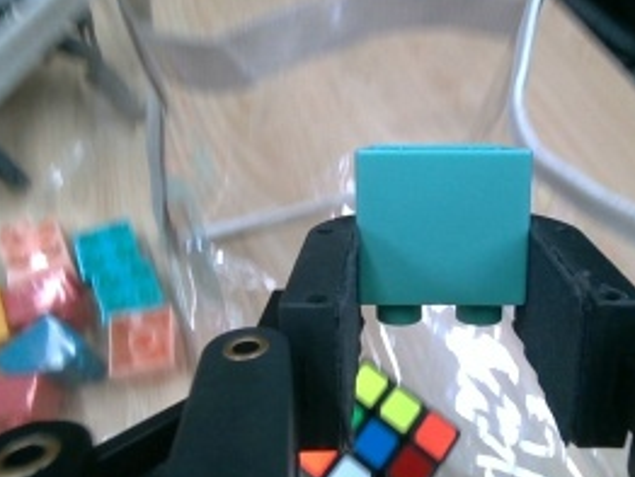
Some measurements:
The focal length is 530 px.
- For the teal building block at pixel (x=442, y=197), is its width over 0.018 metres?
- yes
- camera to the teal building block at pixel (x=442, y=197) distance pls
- approx. 9.3 centimetres
